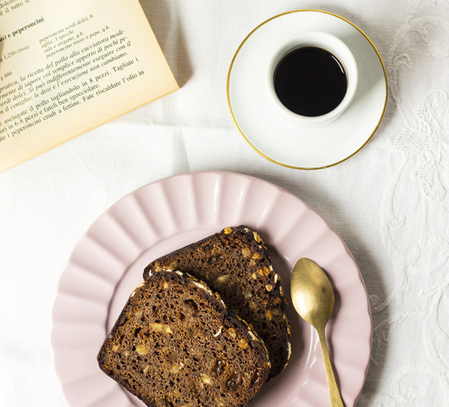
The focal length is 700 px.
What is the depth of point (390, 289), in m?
0.544
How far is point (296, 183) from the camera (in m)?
0.543
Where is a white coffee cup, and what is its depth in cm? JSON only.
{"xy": [327, 46], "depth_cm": 50.5}
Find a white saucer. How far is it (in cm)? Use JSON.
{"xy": [287, 129], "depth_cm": 52.9}
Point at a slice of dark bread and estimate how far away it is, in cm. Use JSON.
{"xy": [240, 283], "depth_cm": 51.9}
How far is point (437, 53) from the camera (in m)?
0.544
